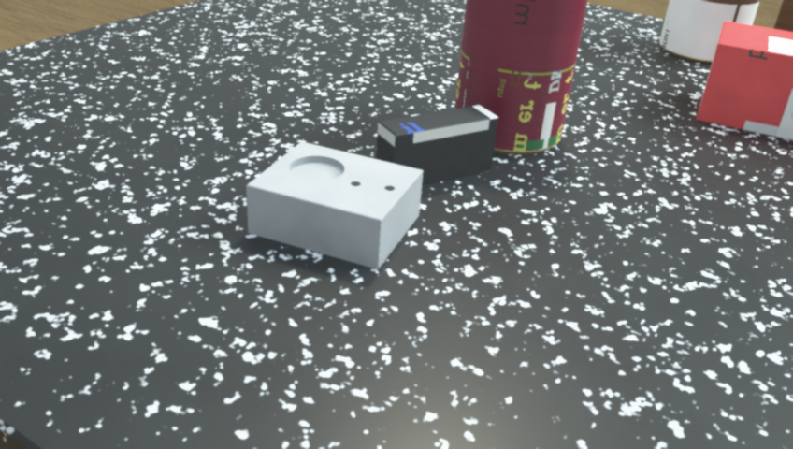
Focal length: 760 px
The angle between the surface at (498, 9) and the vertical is 0 deg.
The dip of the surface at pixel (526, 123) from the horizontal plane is 90 deg.
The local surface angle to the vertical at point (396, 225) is 0 deg.
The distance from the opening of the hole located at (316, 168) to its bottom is 4 millimetres.
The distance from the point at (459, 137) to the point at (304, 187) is 110 millimetres.
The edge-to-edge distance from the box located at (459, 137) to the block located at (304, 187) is 17 millimetres.
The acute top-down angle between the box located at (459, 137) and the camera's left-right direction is 30 deg.
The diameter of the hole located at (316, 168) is 29 millimetres.
